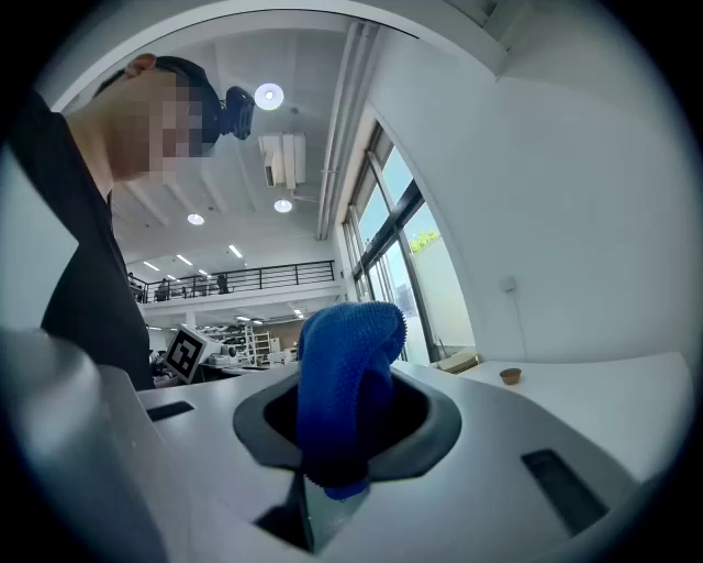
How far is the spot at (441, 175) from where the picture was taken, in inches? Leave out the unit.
46.0
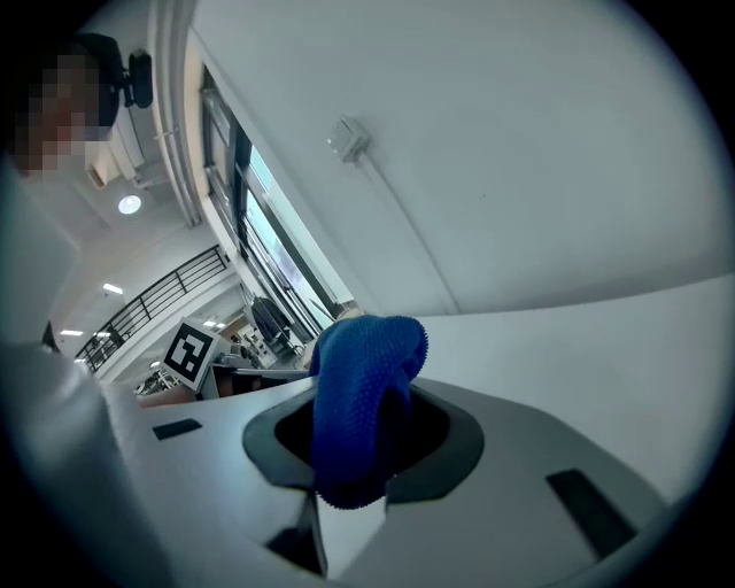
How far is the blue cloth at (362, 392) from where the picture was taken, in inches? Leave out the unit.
2.1
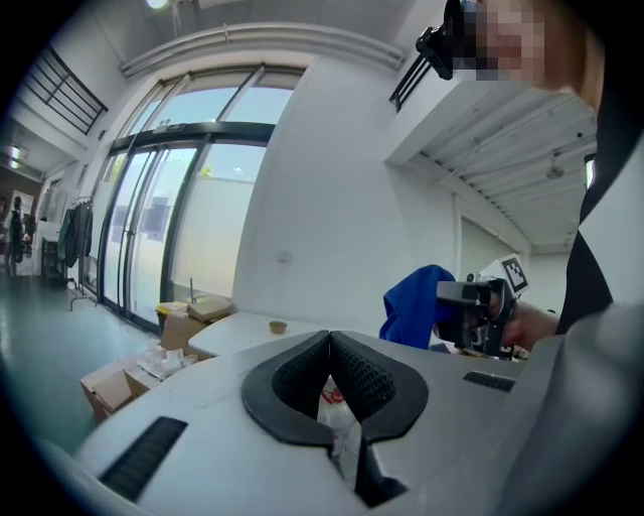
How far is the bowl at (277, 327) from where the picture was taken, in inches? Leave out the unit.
33.2
